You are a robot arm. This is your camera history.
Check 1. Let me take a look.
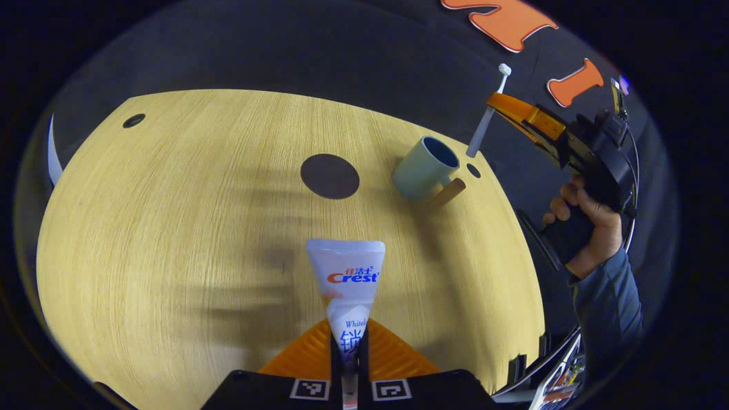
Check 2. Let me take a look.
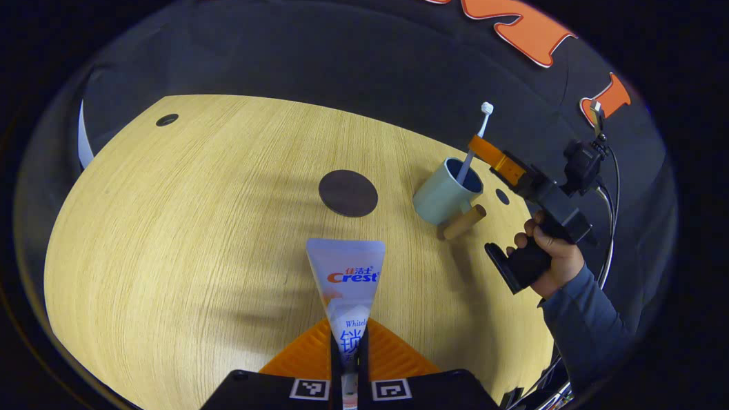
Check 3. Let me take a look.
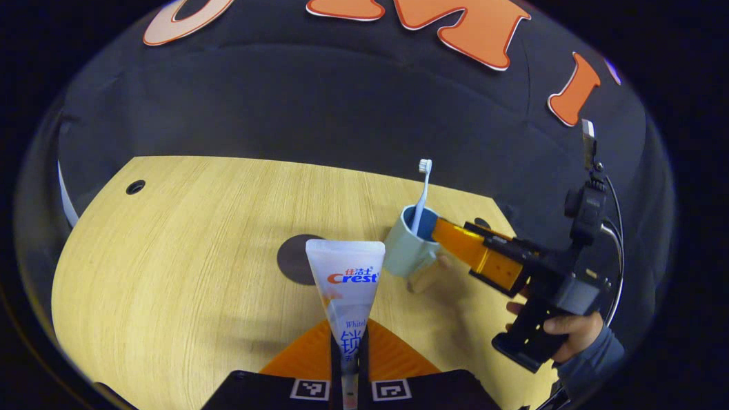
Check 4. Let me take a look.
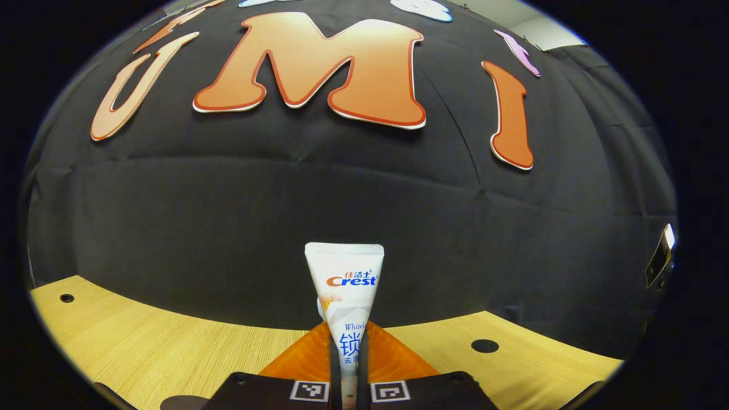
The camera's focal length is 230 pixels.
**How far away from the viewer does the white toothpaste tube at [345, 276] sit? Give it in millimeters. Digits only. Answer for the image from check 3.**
102

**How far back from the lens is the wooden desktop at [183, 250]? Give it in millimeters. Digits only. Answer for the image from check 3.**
249

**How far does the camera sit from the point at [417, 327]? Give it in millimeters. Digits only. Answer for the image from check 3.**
264

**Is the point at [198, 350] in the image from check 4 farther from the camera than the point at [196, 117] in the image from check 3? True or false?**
false

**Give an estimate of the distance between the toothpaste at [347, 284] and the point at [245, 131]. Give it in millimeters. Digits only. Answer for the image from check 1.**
297

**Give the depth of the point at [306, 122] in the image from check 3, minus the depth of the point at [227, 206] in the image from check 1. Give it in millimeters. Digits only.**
235

